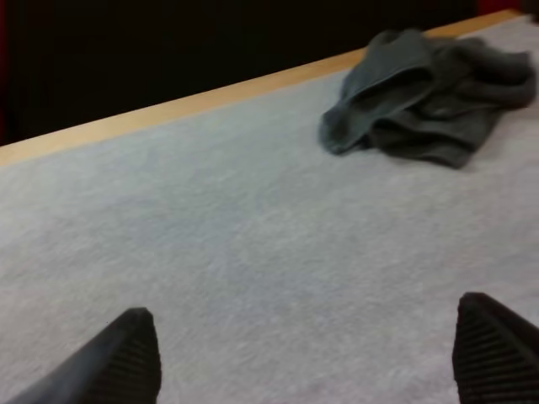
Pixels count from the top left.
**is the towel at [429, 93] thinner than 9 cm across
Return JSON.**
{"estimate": false}

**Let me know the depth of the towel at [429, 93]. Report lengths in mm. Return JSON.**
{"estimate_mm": 573}

